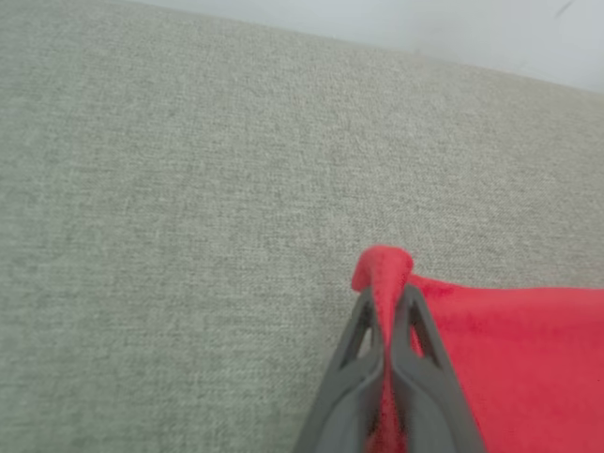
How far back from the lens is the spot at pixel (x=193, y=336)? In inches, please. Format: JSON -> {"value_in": 4.6}
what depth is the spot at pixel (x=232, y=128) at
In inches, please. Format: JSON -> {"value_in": 7.2}
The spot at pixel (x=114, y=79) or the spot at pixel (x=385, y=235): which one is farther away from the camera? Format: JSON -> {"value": "spot at pixel (x=114, y=79)"}
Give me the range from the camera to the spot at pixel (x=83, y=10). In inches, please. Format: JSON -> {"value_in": 9.3}
